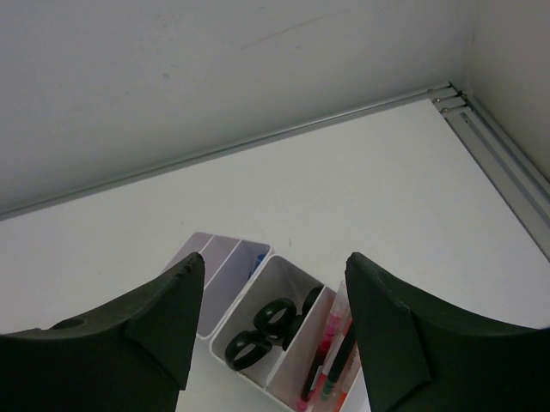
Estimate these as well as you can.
Are the jaws located right of the pen at [340, 306] in this frame? no
In the image, does the white organiser at [281, 375] appear up or down from the pen at [340, 306]? down
Along the gripper's pointing axis, does a displacement of 20 millimetres bring the fingertips beyond the plane level with the pen at [340, 306]? no
